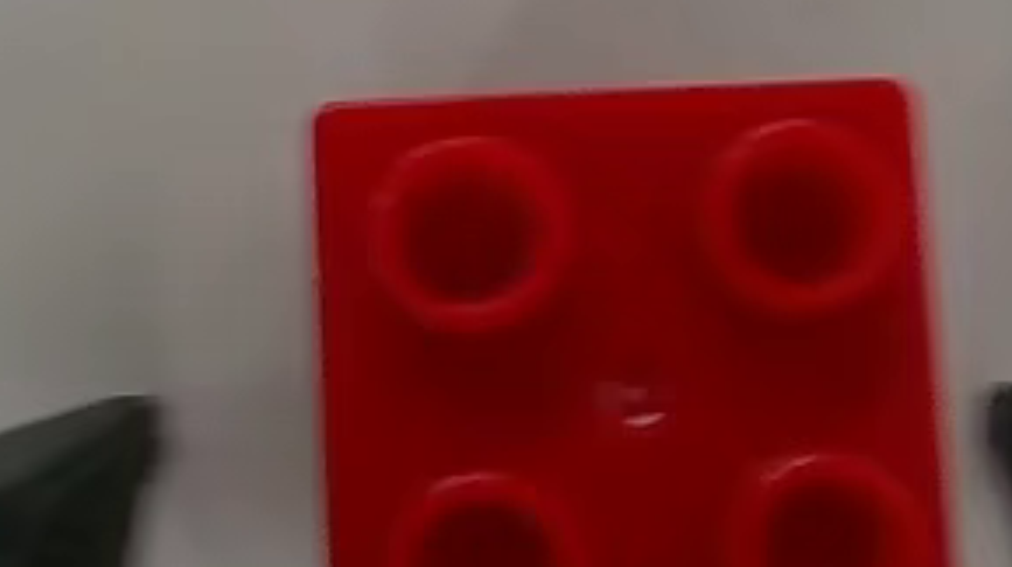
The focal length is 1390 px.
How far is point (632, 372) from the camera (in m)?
0.090
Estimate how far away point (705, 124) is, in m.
0.091
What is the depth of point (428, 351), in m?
0.091
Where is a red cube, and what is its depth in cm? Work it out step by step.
Pixel: (625, 323)
Opposite edges: (323, 418), (935, 383)
Apparent size = sqrt((935 - 323)^2 + (418 - 383)^2) = 613 px
Real size: about 4.0 cm
Distance = focal length * real size / apparent size = 1390 * 4.0 / 613 = 9.1 cm
